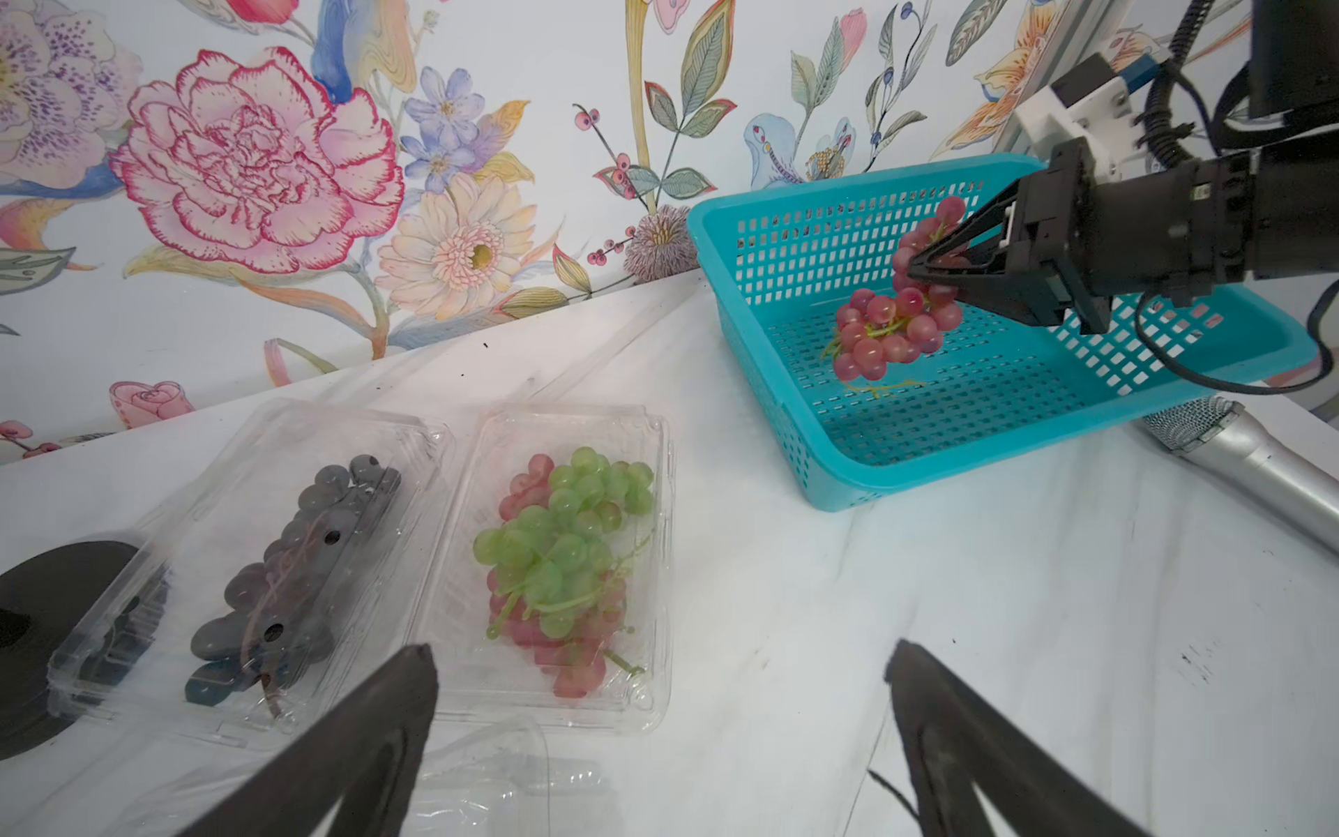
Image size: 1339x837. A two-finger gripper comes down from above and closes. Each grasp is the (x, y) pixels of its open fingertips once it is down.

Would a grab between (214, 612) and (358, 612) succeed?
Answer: Yes

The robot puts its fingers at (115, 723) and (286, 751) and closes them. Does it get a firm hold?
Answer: No

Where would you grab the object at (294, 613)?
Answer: [[233, 561], [372, 588]]

